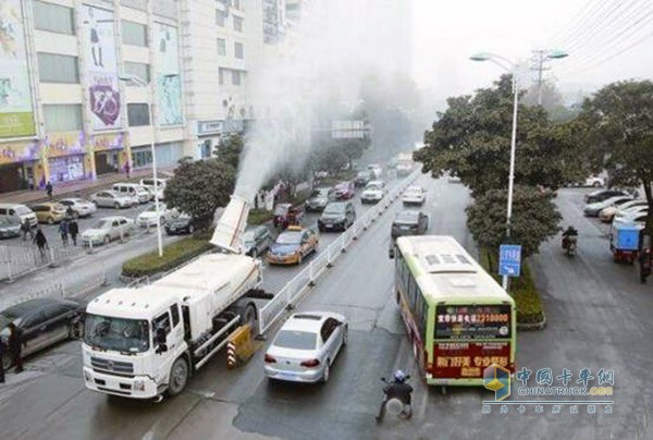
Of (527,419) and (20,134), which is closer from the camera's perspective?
(527,419)

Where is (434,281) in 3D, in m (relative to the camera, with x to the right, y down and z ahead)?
(3.03, 1.72, 16.19)

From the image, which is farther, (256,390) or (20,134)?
(20,134)

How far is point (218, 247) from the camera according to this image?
76.9 feet

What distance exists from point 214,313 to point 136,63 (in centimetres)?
4827

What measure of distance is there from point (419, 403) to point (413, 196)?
32.7m

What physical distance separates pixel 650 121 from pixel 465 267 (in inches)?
640

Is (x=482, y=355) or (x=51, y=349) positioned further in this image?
(x=51, y=349)

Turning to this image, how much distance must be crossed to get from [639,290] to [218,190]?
2138 centimetres

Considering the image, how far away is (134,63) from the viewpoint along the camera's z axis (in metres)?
58.6

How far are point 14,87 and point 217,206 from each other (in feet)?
75.3

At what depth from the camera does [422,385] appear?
1591 cm

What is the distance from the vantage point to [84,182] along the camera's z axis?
53.3m

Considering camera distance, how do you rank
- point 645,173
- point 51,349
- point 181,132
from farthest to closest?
point 181,132 > point 645,173 > point 51,349

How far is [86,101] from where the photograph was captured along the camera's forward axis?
52281mm

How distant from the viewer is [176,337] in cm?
1512

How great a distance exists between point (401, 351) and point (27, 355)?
11635 millimetres

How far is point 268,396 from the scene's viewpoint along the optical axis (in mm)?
15320

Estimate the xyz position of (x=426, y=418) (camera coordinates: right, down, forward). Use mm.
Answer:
(2441, 4869, 14195)

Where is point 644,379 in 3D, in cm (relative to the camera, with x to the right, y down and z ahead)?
(892, 447, 1622)

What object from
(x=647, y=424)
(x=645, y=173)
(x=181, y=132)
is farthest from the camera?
(x=181, y=132)

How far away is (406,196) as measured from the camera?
46.8 meters

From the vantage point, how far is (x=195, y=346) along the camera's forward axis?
15969 millimetres
